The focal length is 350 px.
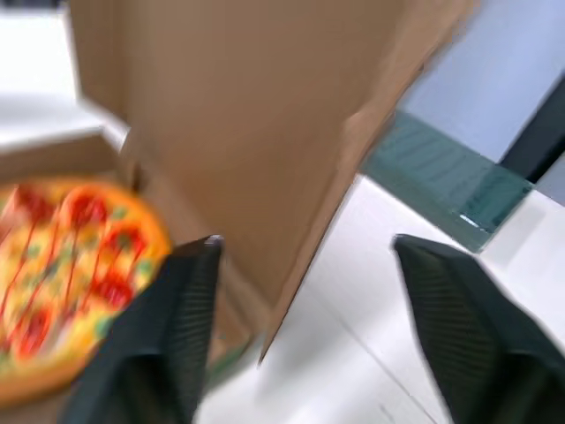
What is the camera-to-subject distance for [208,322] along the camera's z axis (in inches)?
3.41

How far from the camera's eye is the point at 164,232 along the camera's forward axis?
261mm

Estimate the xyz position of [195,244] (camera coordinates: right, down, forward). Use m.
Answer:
(-0.025, 0.009, 0.096)

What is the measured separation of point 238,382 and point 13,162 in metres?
0.232

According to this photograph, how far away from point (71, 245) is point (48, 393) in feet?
0.301

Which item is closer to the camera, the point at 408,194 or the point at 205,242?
the point at 205,242

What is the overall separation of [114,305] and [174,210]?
8.9 cm

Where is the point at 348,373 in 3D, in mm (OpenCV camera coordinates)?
(47, 119, 255)

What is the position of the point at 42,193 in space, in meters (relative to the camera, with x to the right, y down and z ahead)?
(-0.179, -0.014, 0.252)

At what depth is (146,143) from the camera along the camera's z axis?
275 mm

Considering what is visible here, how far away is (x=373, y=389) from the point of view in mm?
250

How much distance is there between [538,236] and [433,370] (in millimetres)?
454

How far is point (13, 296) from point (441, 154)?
1.658ft

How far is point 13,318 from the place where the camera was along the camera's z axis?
188mm

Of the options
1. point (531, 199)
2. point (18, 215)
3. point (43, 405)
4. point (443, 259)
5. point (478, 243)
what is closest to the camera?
point (443, 259)

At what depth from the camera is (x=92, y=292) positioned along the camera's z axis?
20.9cm

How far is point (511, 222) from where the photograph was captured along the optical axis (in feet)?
1.441

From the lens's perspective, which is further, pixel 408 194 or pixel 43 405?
pixel 408 194

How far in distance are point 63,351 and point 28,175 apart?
156 mm

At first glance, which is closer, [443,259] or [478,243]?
[443,259]

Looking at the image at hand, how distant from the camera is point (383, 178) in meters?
0.449

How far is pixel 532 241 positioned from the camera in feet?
1.384

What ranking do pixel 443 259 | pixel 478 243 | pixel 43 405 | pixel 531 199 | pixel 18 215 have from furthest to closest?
pixel 531 199 > pixel 478 243 > pixel 18 215 > pixel 43 405 > pixel 443 259
